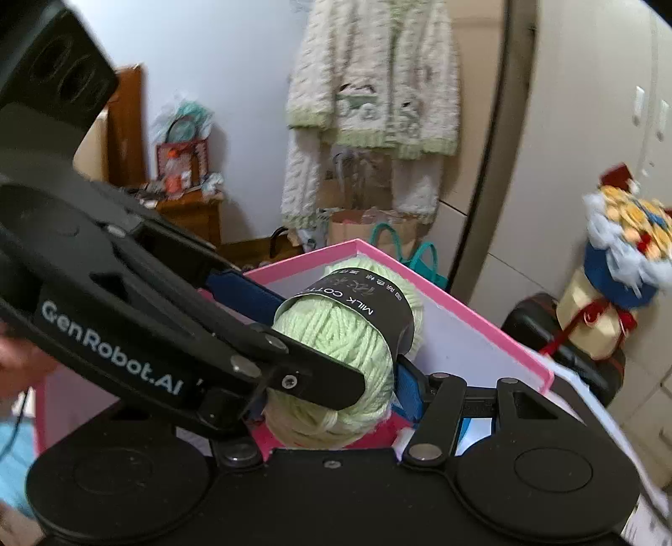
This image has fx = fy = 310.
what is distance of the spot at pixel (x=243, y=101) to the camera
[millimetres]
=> Approximately 1162 millimeters.
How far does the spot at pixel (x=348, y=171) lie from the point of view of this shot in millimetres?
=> It's about 1420 millimeters away.
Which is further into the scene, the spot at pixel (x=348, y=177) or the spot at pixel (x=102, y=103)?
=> That's the spot at pixel (x=348, y=177).
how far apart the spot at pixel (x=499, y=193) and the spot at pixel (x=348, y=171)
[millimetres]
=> About 762 millimeters apart.
